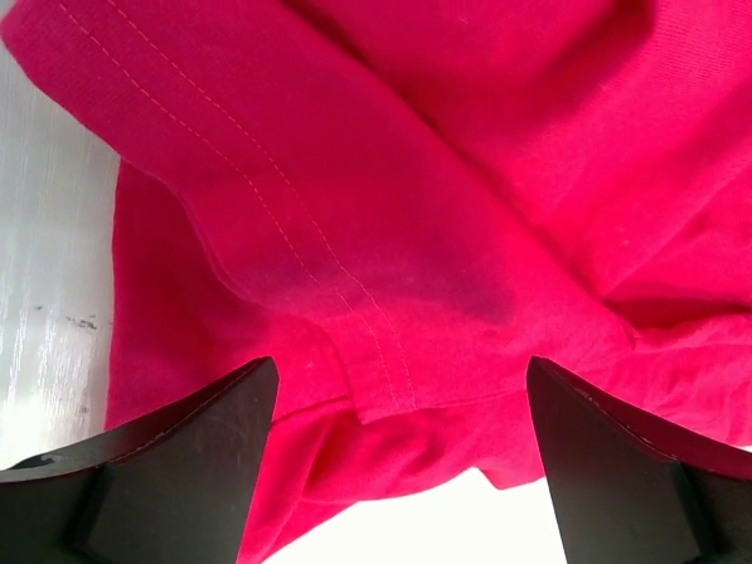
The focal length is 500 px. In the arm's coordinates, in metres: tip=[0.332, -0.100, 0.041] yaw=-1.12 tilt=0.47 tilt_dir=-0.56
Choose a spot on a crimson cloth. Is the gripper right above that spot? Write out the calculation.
Crimson cloth: at (401, 198)
Spot straight below the gripper: (385, 342)
Offset right in the picture ~ 0.003 m
Offset up in the picture ~ 0.052 m
Picture right, in the arm's axes = (cos(yaw), sin(yaw)) = (cos(-1.12), sin(-1.12)) = (0.436, -0.900)
Picture up, in the arm's axes = (-sin(yaw), cos(yaw)) = (0.900, 0.436)
Move = offset right * picture right + offset up * picture up = 0.003 * (0.436, -0.900) + 0.052 * (0.900, 0.436) = (0.048, 0.020) m
Target = tip + move = (0.332, -0.100) + (0.048, 0.020) = (0.380, -0.080) m
Distance to move = sqrt(0.048**2 + 0.020**2) = 0.052 m
Lined up (within 0.02 m)? 0.052 >= 0.02, so no
